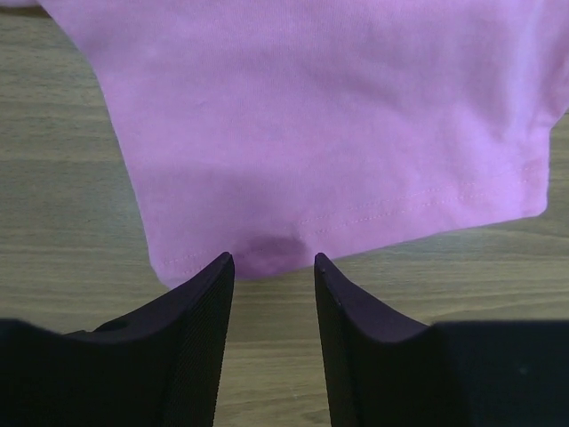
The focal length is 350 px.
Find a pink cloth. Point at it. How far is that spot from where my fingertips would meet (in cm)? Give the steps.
Where the fingertips would meet: pixel (271, 261), depth ≈ 14.9 cm
Pink cloth: pixel (289, 129), depth ≈ 14.7 cm
Ahead = object depth − fingertip depth = 14.7 − 14.9 = -0.2 cm
Right of the fingertips ≈ 0.7 cm
Down from the fingertips ≈ -5.6 cm
Total distance = √(ahead² + right² + down²) = √((-0.2)² + 0.7² + (-5.6)²) = 5.6 cm
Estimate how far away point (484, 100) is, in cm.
15.2
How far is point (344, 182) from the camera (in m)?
0.158
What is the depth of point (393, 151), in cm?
15.5
